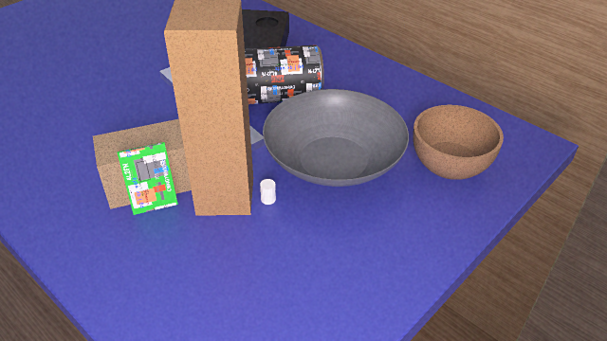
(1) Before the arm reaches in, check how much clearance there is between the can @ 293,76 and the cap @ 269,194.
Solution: 15 centimetres
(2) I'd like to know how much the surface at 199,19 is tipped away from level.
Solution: 0 degrees
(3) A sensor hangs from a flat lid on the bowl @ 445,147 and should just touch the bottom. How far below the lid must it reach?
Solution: 4 centimetres
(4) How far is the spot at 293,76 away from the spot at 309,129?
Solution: 7 centimetres
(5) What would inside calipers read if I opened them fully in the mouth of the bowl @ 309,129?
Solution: 17 centimetres
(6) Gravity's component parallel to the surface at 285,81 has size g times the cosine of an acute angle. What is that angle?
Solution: 18 degrees
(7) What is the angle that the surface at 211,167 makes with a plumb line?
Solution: 0 degrees
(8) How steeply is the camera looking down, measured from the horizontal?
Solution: 42 degrees
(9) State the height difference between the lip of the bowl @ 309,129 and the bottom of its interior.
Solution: 4 centimetres
